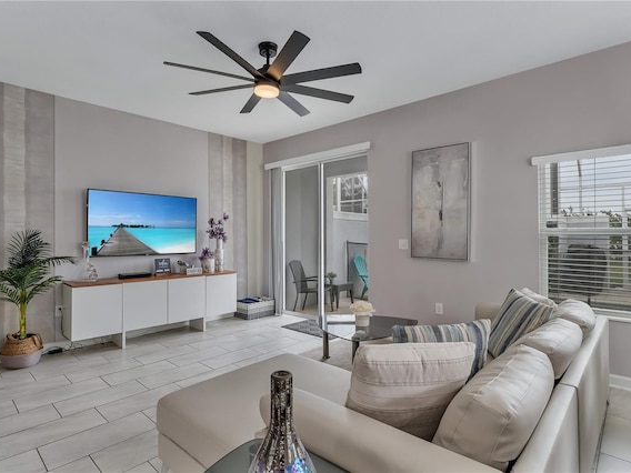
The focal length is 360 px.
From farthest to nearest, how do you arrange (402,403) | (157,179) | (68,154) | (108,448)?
(157,179)
(68,154)
(108,448)
(402,403)

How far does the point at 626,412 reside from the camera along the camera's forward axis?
2553 millimetres

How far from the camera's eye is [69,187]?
12.6ft

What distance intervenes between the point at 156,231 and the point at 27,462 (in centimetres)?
289

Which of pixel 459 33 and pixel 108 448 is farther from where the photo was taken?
pixel 459 33

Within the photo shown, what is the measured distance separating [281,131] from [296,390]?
14.3ft

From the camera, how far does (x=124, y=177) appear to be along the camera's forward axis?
13.9 ft

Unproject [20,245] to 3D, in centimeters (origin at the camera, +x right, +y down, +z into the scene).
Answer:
(-295, 9, 349)

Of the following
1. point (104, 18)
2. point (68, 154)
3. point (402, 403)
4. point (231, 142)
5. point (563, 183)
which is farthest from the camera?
point (231, 142)

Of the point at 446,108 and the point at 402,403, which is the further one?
the point at 446,108

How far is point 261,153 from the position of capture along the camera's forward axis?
5.91m

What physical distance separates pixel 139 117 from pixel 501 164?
13.6 feet

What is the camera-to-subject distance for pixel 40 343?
3.40 m

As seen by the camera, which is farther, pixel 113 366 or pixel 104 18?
pixel 113 366

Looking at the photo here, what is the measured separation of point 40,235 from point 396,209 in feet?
12.7

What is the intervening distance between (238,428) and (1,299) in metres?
3.32

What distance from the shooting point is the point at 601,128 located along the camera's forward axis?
119 inches

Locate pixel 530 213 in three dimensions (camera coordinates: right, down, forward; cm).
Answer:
(197, -21, 335)

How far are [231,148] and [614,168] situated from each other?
4.52 meters

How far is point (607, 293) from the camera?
3052mm

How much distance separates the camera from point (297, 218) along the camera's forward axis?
5.60m

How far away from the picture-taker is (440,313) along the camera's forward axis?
391cm

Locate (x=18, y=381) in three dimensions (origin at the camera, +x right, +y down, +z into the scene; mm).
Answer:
(-2508, 1222, 2947)
